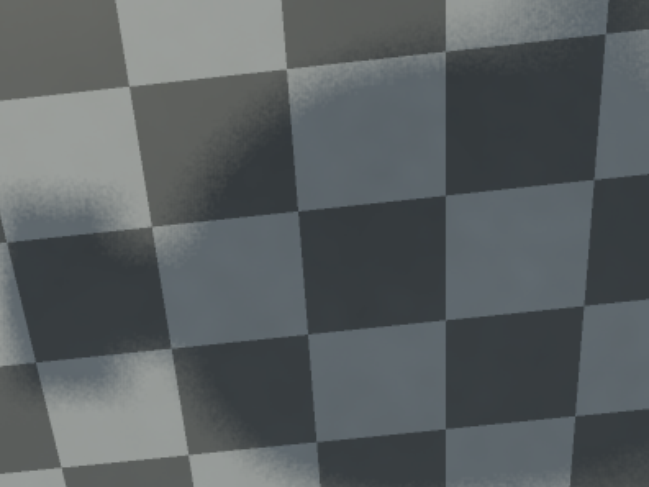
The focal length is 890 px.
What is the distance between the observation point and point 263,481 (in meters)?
0.17

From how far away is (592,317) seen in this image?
0.16 meters

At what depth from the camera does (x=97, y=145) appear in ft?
0.44

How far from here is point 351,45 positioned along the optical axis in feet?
0.43

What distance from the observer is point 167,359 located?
0.15m

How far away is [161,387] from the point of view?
15.6 cm
